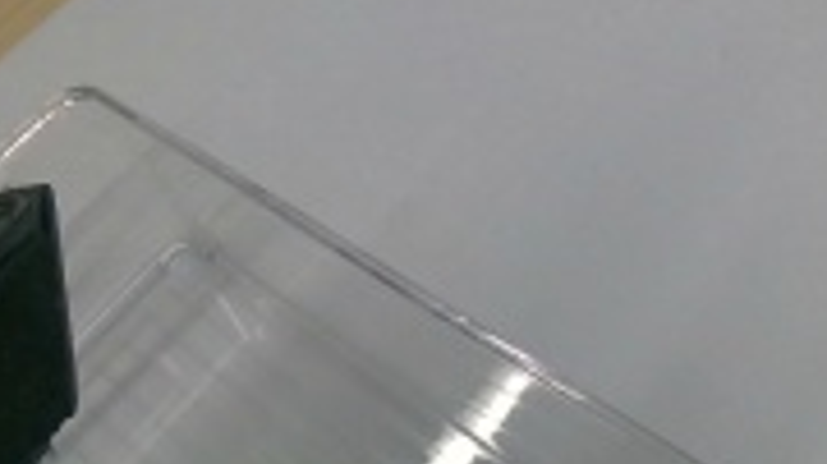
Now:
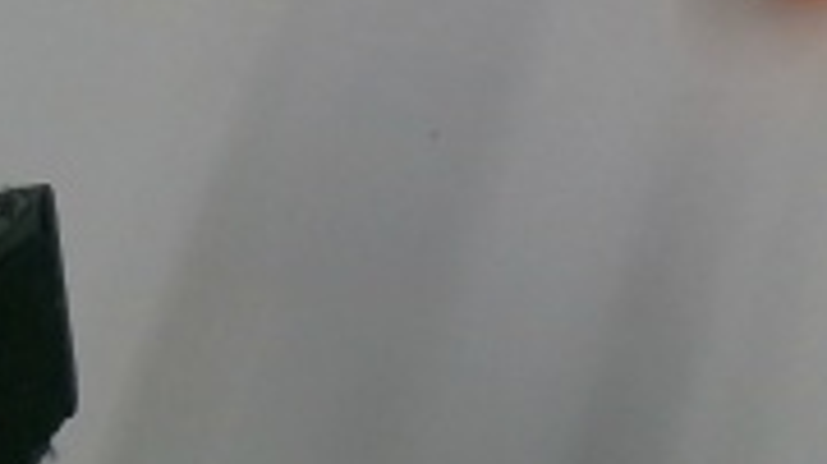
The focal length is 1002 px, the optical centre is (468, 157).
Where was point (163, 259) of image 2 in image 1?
[492, 88]
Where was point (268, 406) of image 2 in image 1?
[548, 196]
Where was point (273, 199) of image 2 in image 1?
[588, 70]
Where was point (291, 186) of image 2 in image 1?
[604, 65]
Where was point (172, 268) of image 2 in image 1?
[497, 95]
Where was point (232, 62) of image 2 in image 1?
out of view
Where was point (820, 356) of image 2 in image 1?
out of view
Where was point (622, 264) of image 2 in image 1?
out of view
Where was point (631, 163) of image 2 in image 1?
out of view
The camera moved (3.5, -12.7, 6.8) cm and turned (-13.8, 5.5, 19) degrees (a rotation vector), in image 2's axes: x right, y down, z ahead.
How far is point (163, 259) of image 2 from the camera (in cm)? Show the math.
Match in image 1: (492, 88)
Lens distortion: small
Without the rotation = (492, 88) rotated by (13.8, -5.5, -19) degrees = (330, -148)
Disparity in y = -148 - 259 = -407 px
Pixels from centre = -148 - 157 = -305 px
Depth = (focal length * move down - pixels from centre * move ahead) / disparity = (1002 * (-12.7) - (-305) * 6.8) / (-407) = (-12725.4 - (-2074)) / (-407) = -10651.4 / (-407) = 26.2 cm
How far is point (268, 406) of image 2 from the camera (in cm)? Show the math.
Match in image 1: (548, 196)
Lens distortion: small
Without the rotation = (548, 196) rotated by (13.8, -5.5, -19) degrees = (422, -57)
Disparity in y = -57 - 406 = -463 px
Pixels from centre = -57 - 157 = -214 px
Depth = (focal length * move down - pixels from centre * move ahead) / disparity = (1002 * (-12.7) - (-214) * 6.8) / (-463) = (-12725.4 - (-1455.2)) / (-463) = -11270.2 / (-463) = 24.3 cm
